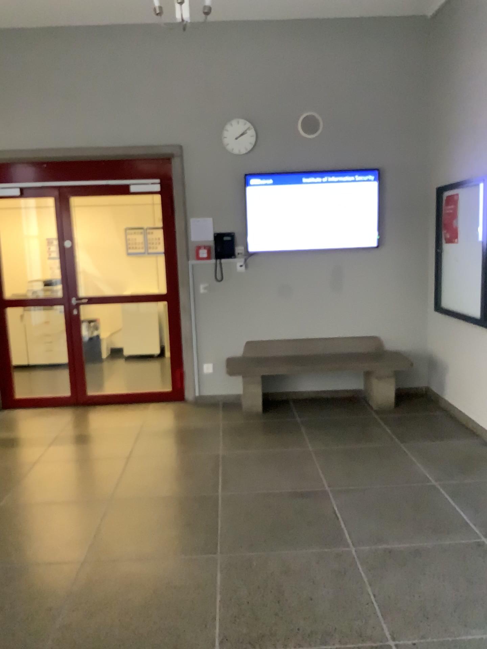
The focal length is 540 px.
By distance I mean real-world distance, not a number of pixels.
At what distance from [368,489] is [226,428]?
1543 millimetres

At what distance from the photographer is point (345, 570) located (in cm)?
262

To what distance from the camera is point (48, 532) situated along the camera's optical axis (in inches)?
121

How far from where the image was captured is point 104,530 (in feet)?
10.0

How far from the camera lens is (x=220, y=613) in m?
2.37

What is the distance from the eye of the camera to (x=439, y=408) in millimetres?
4738

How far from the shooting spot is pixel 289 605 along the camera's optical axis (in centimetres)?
240

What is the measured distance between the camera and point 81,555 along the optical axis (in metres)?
2.82

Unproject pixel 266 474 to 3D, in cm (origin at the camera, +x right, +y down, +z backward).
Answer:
(16, 107, -372)

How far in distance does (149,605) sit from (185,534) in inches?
22.7

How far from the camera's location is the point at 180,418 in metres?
4.97

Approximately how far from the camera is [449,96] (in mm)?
4711

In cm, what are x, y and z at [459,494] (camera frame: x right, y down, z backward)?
(132, 108, -332)

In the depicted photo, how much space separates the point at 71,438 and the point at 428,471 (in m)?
2.80

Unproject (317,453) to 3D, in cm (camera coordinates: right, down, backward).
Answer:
(55, 101, -403)

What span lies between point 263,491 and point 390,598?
3.87 feet
